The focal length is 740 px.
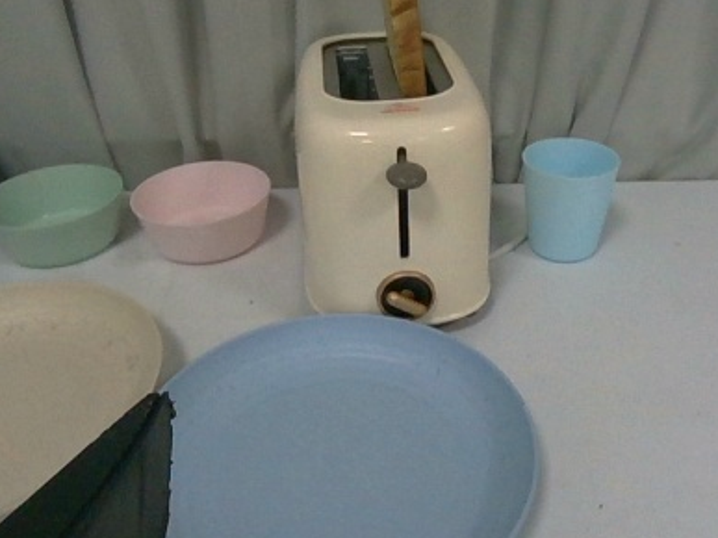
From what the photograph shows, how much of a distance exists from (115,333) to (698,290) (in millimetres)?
436

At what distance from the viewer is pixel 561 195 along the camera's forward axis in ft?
1.855

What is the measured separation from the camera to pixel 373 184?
461 mm

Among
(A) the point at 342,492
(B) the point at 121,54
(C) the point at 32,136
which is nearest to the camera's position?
(A) the point at 342,492

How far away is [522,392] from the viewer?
478 millimetres

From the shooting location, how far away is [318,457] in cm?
43.1

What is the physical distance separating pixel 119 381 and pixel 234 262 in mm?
160

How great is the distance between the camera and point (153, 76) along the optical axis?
65.3cm

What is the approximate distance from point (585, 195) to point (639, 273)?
82 millimetres

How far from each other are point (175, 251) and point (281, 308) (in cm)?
11.3

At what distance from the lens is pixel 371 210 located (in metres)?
0.471

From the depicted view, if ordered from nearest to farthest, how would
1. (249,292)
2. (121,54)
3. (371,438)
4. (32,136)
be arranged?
(371,438) → (249,292) → (121,54) → (32,136)

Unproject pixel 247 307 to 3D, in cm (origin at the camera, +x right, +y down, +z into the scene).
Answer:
(-8.4, 2.8, 57.0)

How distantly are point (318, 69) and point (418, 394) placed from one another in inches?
9.63

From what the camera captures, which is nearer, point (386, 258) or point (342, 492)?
point (342, 492)

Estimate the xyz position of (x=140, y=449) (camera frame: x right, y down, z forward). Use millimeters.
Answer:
(-26, 22, 90)

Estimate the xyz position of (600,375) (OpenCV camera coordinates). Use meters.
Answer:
(0.160, 0.070, 0.488)

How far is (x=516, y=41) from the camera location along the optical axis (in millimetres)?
625

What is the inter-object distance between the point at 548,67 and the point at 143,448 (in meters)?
0.600

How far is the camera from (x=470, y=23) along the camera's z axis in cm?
59.8

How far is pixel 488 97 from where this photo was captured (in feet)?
2.095

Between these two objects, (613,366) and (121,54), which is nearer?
(613,366)

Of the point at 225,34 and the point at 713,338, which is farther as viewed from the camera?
the point at 225,34
